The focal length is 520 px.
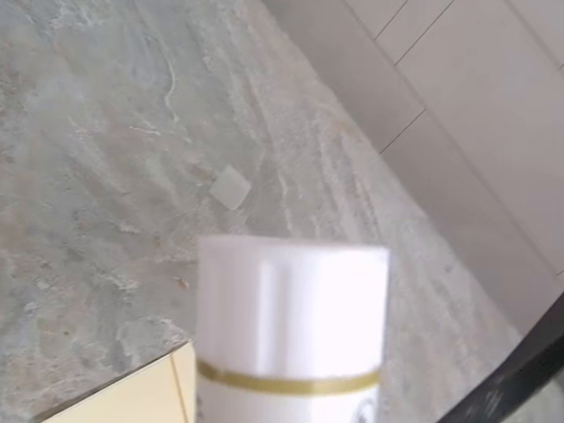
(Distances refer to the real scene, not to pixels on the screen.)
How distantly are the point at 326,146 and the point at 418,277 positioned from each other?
0.526ft

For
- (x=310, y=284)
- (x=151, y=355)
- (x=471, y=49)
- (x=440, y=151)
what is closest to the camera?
(x=310, y=284)

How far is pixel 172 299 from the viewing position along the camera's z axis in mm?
347

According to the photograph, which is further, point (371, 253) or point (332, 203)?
point (332, 203)

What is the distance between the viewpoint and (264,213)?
0.452m

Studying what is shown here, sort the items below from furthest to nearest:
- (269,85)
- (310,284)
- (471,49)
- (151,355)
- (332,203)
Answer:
(471,49) → (269,85) → (332,203) → (151,355) → (310,284)

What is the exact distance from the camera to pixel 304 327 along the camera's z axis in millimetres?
60

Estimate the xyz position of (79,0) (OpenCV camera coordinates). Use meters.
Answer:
(-0.171, -0.161, 0.457)

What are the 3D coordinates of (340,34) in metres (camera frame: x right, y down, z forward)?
(0.068, -0.197, 0.689)

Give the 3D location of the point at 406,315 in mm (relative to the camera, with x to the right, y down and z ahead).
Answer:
(117, 96, 497)

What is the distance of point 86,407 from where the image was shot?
26.9 cm

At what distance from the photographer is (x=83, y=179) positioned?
36.0cm

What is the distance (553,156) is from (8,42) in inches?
21.29

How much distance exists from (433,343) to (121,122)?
0.337 m

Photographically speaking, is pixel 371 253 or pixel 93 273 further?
pixel 93 273

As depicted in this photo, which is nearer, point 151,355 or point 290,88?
point 151,355

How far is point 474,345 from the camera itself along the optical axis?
542mm

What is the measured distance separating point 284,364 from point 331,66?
0.676 meters

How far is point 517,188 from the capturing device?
62.9cm

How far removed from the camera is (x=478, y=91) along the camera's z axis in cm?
62.5

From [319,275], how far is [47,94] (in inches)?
14.68

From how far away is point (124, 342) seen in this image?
30.9 cm

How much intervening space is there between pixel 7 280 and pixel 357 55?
51.3 centimetres
